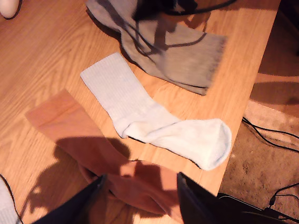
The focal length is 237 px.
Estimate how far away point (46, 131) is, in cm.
30.6
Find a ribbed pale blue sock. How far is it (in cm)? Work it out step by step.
Position in the image: (146, 118)
Endpoints: (82, 71), (222, 162)
Size in the image = √((222 − 82)² + (162 − 71)²) = 167 px
True size ≈ 23.5 cm
Depth = focal length × true size / size in the image = 237 × 23.5 / 167 = 33.4 cm
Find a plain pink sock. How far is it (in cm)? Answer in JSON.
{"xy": [84, 142], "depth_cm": 30.1}
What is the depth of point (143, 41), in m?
0.359
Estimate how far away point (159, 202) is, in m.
0.277
